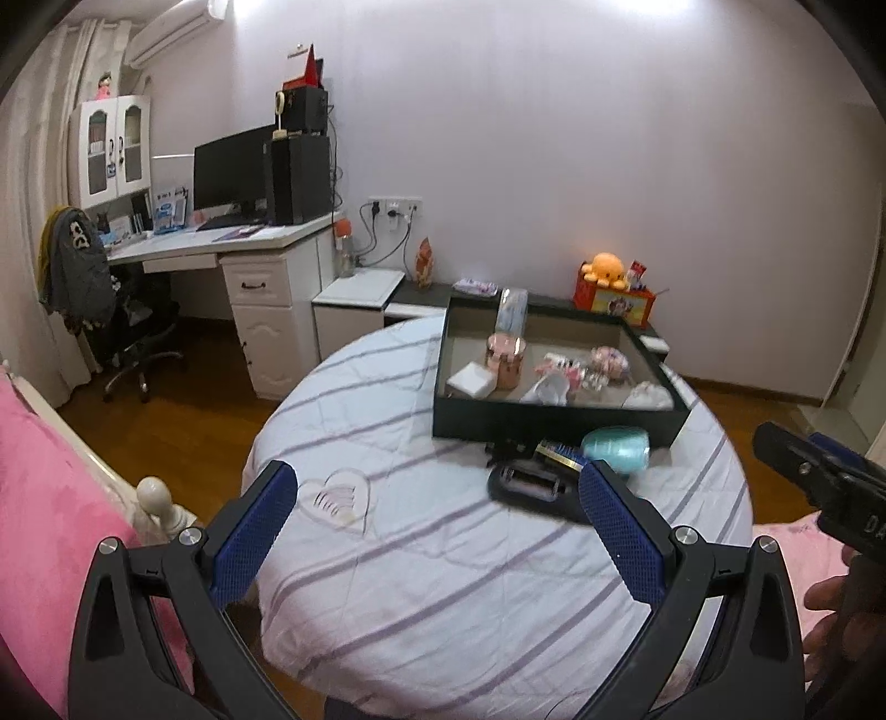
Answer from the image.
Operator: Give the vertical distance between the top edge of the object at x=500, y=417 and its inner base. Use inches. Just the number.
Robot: 1.9
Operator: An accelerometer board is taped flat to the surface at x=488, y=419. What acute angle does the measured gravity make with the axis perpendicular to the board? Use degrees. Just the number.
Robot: 89
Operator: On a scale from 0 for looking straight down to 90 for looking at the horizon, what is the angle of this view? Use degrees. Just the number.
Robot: 57
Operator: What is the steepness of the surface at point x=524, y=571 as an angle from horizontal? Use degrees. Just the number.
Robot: 0
